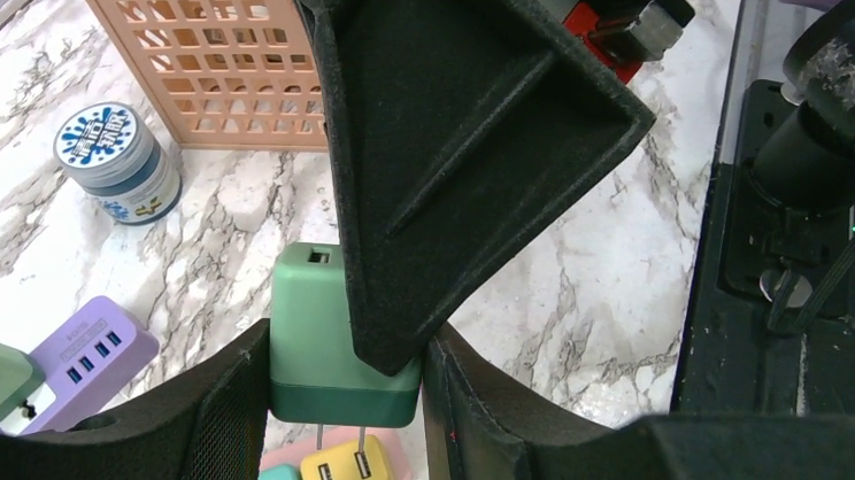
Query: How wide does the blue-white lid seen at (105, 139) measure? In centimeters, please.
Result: My estimate is 5.9 cm.
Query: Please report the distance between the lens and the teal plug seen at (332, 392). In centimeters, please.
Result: The depth is 13.0 cm.
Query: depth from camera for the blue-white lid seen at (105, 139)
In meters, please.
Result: 0.347 m, roughly.
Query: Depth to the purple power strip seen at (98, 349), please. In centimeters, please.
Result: I'd say 31.9 cm.
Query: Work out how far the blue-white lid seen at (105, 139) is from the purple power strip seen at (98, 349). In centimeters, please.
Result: Around 14.6 cm.
